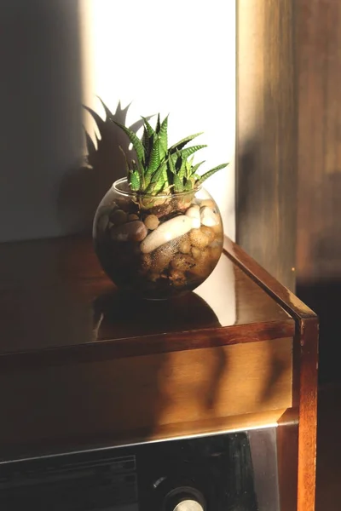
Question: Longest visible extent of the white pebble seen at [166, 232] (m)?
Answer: about 0.053m

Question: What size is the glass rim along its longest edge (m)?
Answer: about 0.086m

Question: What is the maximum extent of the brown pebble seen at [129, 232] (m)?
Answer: about 0.034m

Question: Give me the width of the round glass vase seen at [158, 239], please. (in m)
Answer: about 0.119m

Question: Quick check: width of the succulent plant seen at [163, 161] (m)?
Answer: about 0.102m

